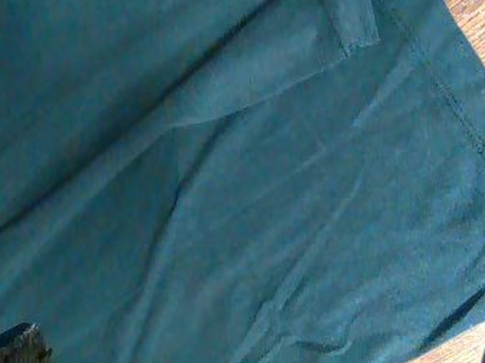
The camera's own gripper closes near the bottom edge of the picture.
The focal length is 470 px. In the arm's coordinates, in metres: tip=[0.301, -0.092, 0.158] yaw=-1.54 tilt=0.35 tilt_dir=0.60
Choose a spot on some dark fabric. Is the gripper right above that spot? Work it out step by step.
Dark fabric: at (194, 165)
Where the gripper would land: (325, 200)
Error right in the image ~ -0.076 m
Error up in the image ~ 0.017 m
Image right, in the arm's axes = (cos(yaw), sin(yaw)) = (cos(-1.54), sin(-1.54)) = (0.031, -1.000)
Image up, in the arm's axes = (-sin(yaw), cos(yaw)) = (1.000, 0.031)
Move = error right * image right + error up * image up = -0.076 * (0.031, -1.000) + 0.017 * (1.000, 0.031) = (0.015, 0.077) m
Goal = tip + move = (0.301, -0.092) + (0.015, 0.077) = (0.316, -0.015) m
Length of the move = sqrt(0.015**2 + 0.077**2) = 0.078 m
Lined up (within 0.02 m)? 0.078 >= 0.02, so no
